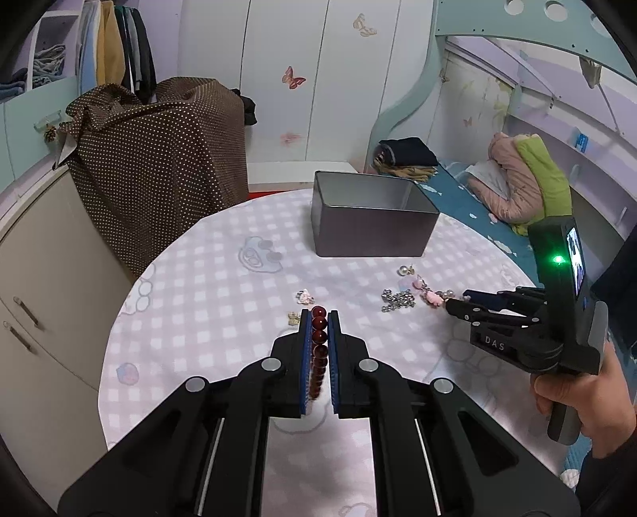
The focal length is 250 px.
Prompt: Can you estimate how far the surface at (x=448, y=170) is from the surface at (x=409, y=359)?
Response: 162.5 centimeters.

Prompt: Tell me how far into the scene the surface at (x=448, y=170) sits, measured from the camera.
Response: 143.6 centimeters.

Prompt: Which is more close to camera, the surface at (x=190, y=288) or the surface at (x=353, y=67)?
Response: The surface at (x=190, y=288).

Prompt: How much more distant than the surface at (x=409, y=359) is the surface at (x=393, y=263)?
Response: 9.5 centimeters.

